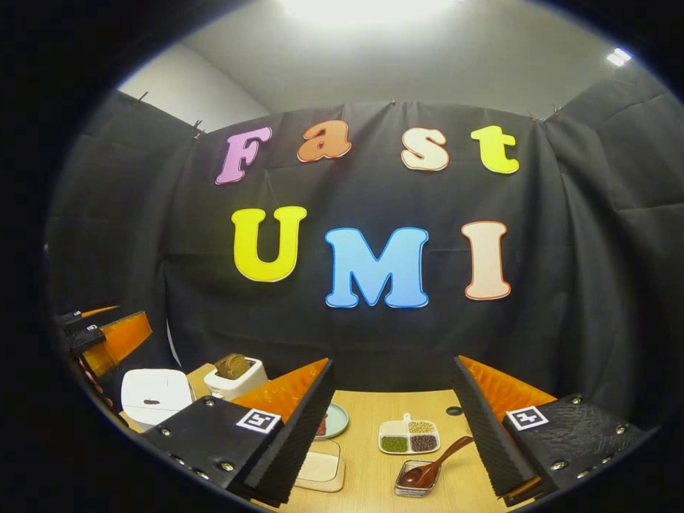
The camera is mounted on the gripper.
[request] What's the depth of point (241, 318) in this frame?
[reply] ~83.9 cm
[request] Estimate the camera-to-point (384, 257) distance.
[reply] ~75.6 cm
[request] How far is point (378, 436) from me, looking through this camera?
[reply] ~42.2 cm
